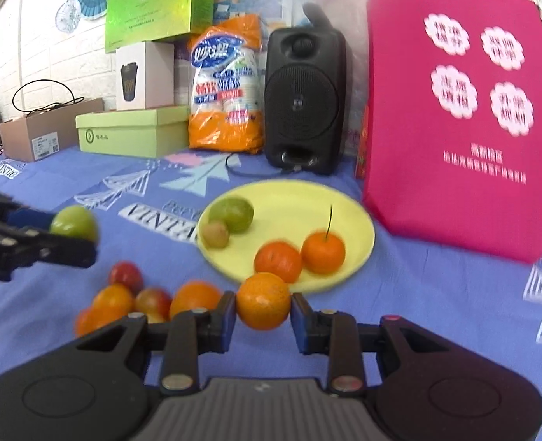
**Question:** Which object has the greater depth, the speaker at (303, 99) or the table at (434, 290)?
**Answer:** The speaker

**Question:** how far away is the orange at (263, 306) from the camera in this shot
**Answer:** 4.8 inches

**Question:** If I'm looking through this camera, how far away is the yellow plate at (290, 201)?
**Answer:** 14.5 inches

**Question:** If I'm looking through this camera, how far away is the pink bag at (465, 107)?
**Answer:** 11.1 inches

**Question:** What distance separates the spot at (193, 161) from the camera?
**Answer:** 19.7 inches

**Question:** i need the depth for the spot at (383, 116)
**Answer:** 11.6 inches

